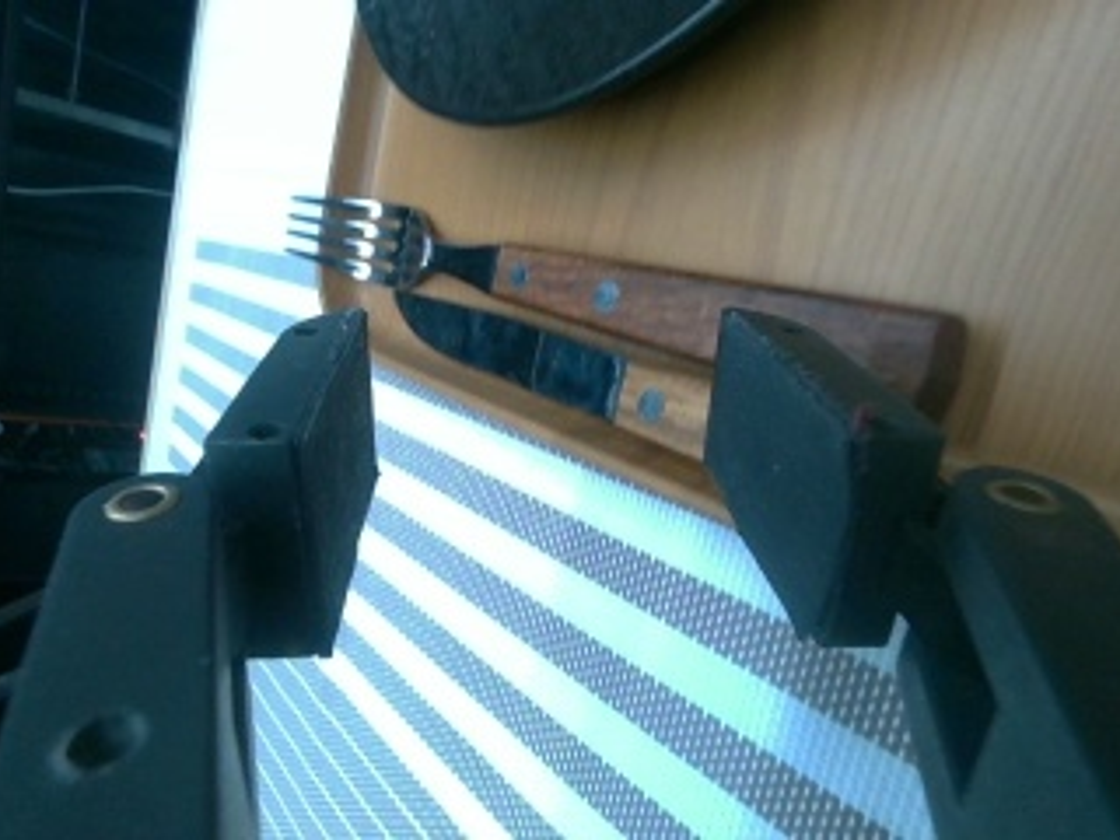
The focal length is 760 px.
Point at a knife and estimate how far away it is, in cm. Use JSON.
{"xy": [631, 390], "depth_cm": 13.7}
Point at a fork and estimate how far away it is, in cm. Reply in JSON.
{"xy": [365, 236], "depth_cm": 21.7}
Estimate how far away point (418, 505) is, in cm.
20.2
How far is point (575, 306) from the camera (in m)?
0.15
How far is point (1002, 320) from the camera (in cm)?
9.7
